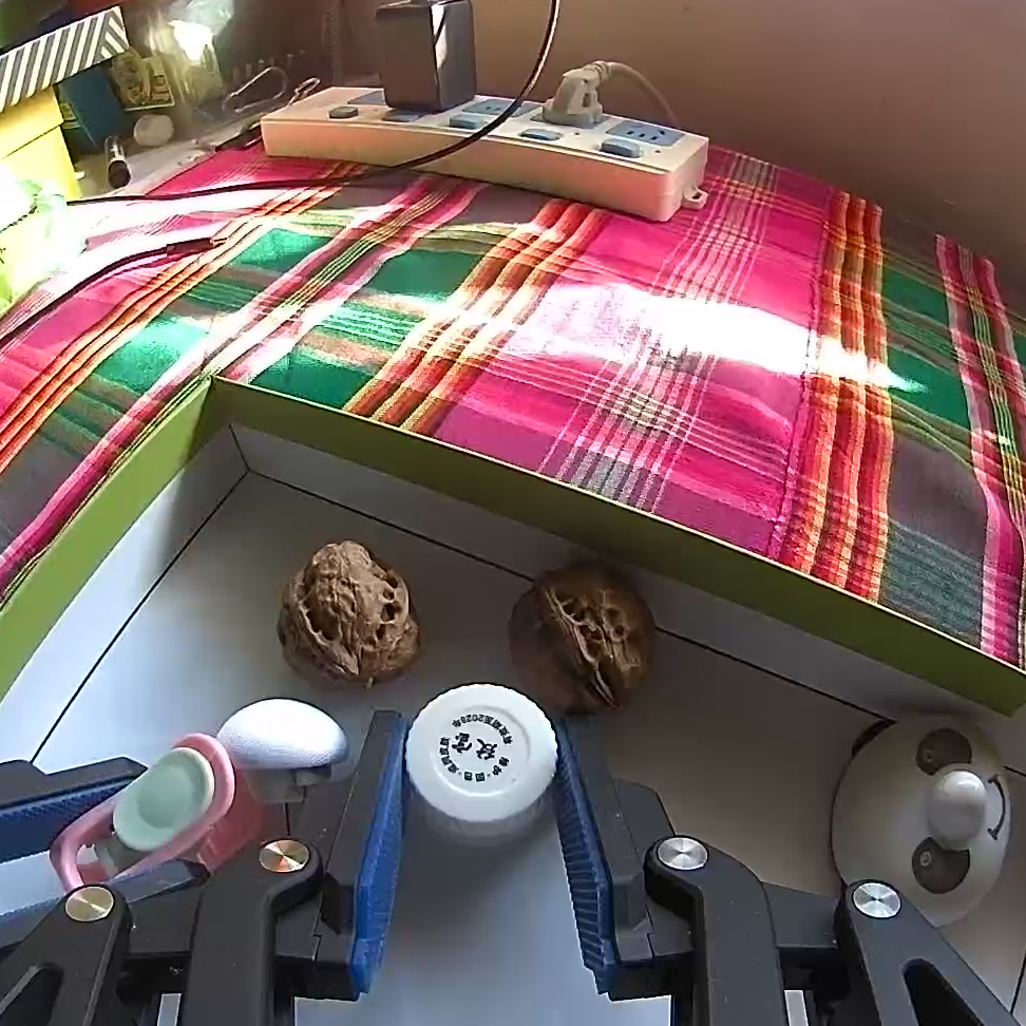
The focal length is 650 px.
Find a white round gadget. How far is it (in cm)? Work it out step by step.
Location: (480, 748)
Opposite edges: (446, 827), (511, 691)
Size in pixels = sqrt((511 - 446)**2 + (827 - 691)**2) = 151 px
Actual size ~ 2.7 cm
Distance = focal length * actual size / size in pixels = 650 * 2.7 / 151 = 11.6 cm
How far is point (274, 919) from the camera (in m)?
0.068
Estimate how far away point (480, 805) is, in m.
0.105
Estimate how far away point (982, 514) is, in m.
0.155
